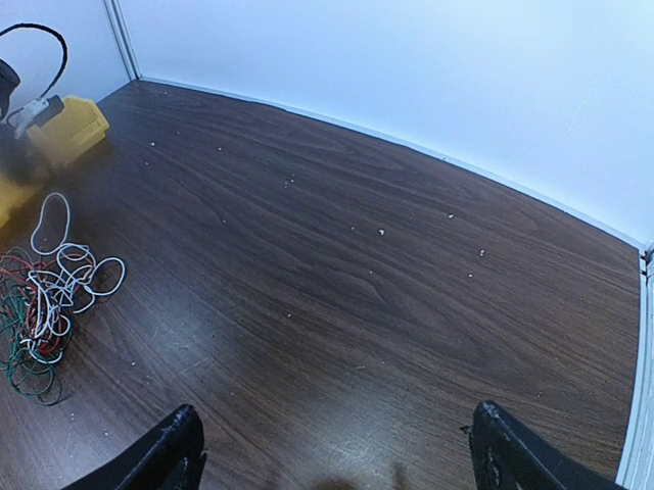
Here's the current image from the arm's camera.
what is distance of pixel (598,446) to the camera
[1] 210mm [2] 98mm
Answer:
1
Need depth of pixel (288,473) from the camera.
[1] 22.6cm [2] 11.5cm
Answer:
1
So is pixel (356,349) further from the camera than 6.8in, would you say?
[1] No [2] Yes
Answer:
2
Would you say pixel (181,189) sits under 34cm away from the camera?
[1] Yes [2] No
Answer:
2
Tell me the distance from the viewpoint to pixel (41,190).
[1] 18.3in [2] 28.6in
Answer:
1
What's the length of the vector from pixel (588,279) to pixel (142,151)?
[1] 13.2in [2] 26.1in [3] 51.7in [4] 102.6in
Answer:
2
